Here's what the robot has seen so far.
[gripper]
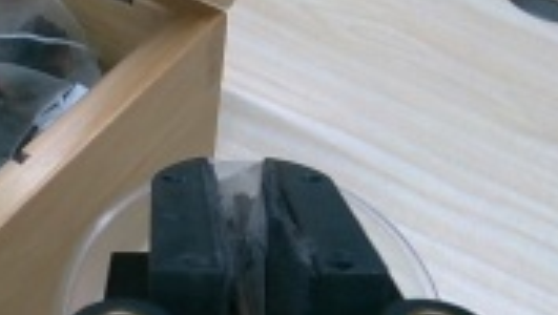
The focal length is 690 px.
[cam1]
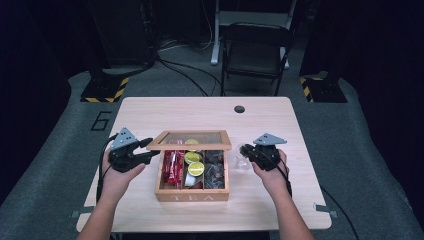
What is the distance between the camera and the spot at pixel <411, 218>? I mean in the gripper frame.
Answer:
roughly 26.5 cm
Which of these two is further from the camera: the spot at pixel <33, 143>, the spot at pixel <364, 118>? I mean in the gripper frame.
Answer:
the spot at pixel <364, 118>
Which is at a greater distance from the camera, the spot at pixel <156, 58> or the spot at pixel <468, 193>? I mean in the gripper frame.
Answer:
the spot at pixel <468, 193>
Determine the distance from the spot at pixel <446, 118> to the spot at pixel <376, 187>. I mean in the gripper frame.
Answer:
roughly 5.2 cm
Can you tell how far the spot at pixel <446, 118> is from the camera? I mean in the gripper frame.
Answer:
roughly 30.3 cm
